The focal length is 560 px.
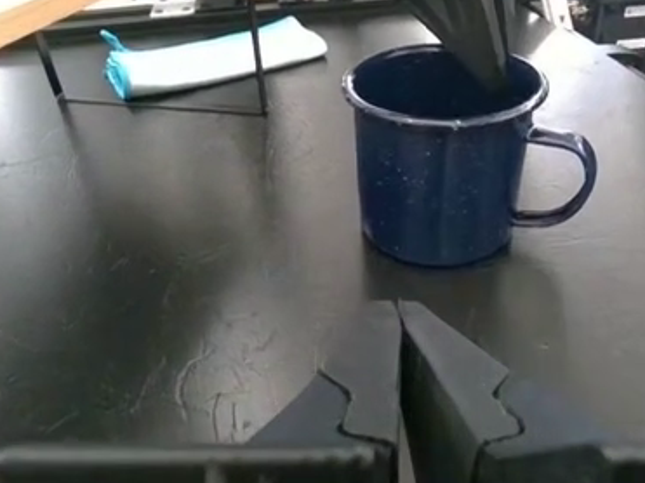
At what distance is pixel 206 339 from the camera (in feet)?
0.865

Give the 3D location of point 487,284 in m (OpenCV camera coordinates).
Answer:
(0.083, 0.021, 0.280)

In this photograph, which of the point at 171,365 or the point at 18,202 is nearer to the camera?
the point at 171,365

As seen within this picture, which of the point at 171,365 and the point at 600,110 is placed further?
the point at 600,110

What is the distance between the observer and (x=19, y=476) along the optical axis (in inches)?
1.43

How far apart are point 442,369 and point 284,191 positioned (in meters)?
0.294

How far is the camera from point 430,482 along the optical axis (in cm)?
8.1

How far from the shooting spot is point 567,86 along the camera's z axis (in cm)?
46.2

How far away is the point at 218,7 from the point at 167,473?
2.252 feet

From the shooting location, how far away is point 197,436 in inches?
8.73

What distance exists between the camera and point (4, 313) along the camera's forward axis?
0.947 ft

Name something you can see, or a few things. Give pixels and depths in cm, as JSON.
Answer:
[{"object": "large dark mug", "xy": [445, 160], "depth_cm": 24.8}]

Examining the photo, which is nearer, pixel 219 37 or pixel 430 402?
pixel 430 402

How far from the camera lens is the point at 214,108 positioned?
47.1 cm

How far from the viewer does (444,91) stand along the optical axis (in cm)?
31.0

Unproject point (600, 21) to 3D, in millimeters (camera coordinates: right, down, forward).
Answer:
(361, -285, 705)

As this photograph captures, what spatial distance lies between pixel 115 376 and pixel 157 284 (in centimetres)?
6.1

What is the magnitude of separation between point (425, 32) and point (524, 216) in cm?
36.4
